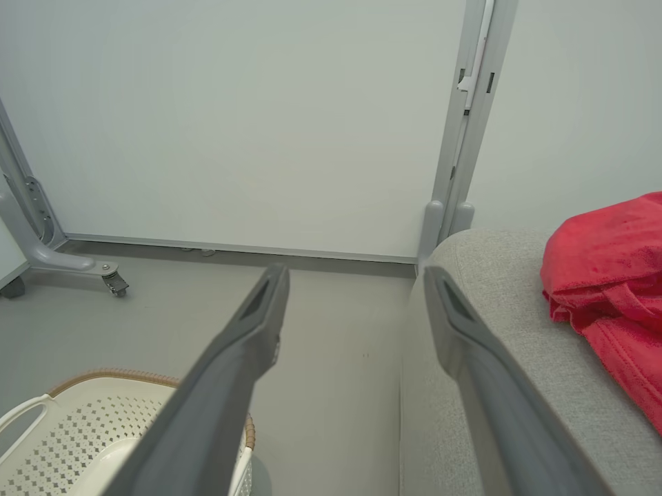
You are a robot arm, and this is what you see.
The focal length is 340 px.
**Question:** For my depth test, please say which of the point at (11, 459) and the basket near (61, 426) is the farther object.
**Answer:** basket near (61, 426)

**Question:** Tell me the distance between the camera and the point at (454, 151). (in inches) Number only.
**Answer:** 27.0

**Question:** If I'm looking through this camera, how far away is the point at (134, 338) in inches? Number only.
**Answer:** 28.3

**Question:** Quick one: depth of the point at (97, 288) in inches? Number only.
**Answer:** 33.5

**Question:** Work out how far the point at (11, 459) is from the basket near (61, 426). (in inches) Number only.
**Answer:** 2.5

